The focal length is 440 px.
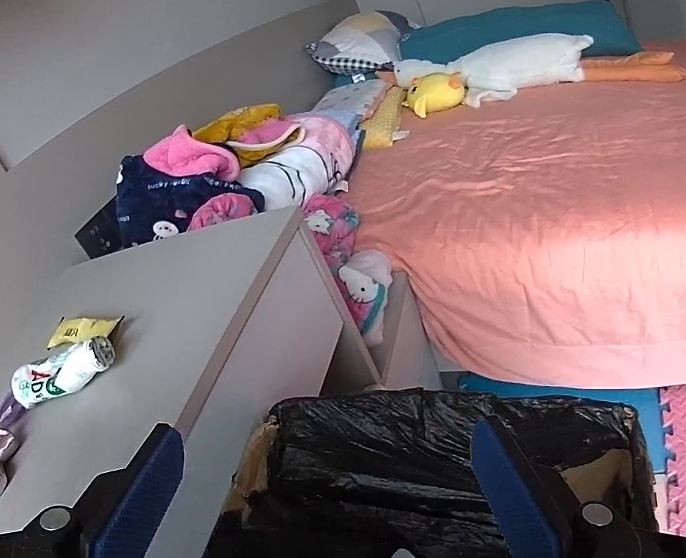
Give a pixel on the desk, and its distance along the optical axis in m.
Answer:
(182, 296), 0.413 m

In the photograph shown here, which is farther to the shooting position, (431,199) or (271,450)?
(431,199)

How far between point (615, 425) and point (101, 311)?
1.711 ft

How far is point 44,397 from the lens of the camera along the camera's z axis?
0.337 m

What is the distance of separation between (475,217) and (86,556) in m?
0.848

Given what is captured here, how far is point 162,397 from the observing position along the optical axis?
308 mm

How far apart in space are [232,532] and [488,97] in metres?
1.378

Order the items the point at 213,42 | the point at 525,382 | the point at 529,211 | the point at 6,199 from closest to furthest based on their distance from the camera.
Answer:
the point at 6,199, the point at 529,211, the point at 525,382, the point at 213,42

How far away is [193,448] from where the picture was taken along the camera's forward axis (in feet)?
0.959

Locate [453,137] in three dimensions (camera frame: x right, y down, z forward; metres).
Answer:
(0.306, -0.395, 1.153)

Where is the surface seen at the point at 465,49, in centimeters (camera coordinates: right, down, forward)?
(46.6, -87.4, 146.2)

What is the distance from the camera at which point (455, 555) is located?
0.375 meters

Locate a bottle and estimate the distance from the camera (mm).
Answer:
(62, 374), 331 mm

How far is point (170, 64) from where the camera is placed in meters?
0.940

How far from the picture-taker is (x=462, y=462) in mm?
319

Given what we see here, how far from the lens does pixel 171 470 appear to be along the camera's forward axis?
0.097 meters

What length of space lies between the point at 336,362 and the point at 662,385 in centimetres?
77.5

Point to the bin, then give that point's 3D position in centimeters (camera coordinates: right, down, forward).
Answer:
(440, 425), at (7.7, 11.2, 32.3)

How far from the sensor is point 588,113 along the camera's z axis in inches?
40.19

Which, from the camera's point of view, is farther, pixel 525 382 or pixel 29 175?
pixel 525 382
